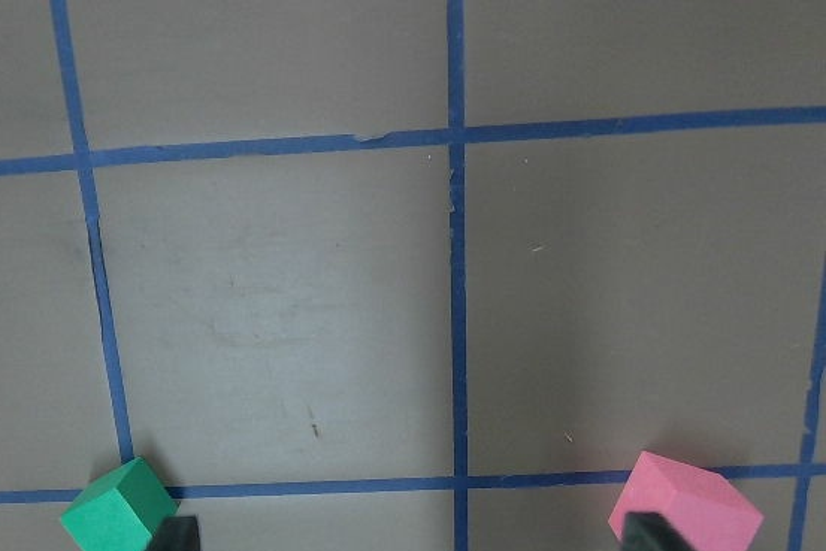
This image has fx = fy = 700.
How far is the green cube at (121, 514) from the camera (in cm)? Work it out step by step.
Real size ~ 6.5 cm
Opposite edges: (78, 544), (161, 487)
Apparent size = sqrt((161 - 78)**2 + (544 - 487)**2) = 101 px
Distance from the camera = focal length * real size / apparent size = 700 * 6.5 / 101 = 45.0 cm
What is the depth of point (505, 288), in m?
0.461
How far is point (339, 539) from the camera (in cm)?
51.6
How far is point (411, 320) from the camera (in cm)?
46.9
